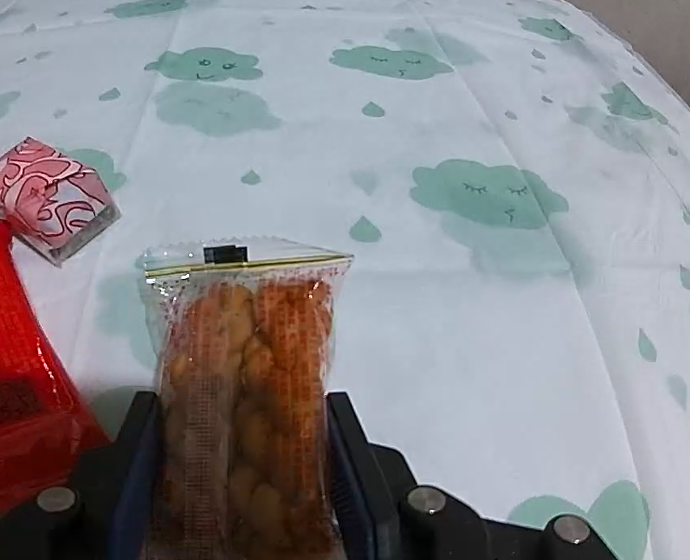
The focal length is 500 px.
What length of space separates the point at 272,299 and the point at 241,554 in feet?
0.195

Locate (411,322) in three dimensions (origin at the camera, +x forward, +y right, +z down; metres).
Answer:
(0.156, 0.021, 0.013)

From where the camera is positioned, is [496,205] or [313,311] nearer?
[313,311]

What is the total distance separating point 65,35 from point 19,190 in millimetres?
214

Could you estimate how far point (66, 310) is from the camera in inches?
5.49

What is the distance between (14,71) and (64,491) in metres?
0.286

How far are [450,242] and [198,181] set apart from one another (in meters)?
0.100

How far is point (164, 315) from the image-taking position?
0.116 meters

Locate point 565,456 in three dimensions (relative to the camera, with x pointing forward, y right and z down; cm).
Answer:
(13.2, 6.8, 5.1)

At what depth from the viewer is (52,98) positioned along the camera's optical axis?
0.221 meters

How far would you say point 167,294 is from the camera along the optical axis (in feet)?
0.394

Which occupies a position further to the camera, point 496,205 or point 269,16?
point 269,16

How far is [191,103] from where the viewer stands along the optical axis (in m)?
0.223

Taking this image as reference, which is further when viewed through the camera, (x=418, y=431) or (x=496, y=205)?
(x=496, y=205)

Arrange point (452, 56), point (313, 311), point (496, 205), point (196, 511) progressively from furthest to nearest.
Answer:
point (452, 56)
point (496, 205)
point (313, 311)
point (196, 511)

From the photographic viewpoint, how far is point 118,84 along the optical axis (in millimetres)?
233

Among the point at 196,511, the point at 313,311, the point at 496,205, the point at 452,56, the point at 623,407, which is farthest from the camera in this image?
the point at 452,56

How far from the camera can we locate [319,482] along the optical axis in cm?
9.9

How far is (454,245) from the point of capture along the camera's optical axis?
0.591ft

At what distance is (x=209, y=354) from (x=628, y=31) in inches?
60.12

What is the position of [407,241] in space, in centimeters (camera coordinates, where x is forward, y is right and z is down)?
(17.8, 2.3, -1.4)

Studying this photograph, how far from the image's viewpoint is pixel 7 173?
0.143 meters

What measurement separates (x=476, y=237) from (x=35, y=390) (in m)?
0.156
